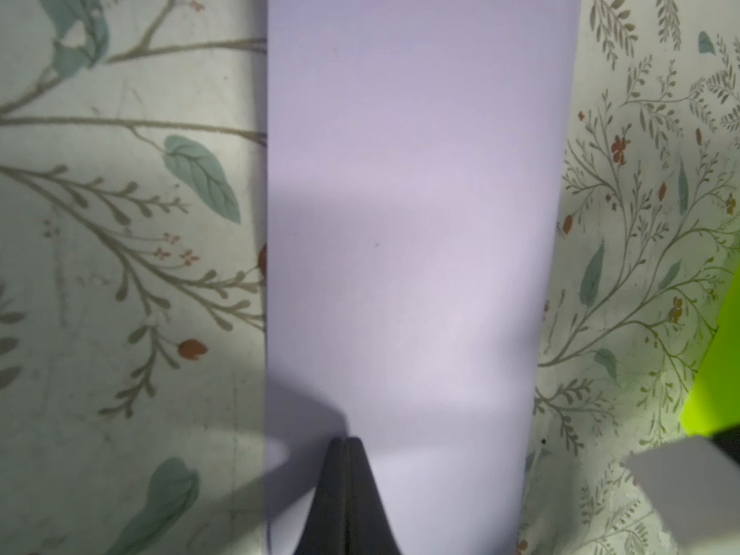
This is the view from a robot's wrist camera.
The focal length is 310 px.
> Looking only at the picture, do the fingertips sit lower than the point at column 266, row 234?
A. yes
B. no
A
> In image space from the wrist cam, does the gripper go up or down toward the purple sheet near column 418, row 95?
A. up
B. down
A
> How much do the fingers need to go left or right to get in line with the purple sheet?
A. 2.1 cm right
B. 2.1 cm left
A
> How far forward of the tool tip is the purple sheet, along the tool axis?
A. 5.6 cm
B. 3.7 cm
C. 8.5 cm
B
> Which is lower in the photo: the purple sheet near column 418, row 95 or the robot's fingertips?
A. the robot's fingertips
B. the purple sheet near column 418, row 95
A
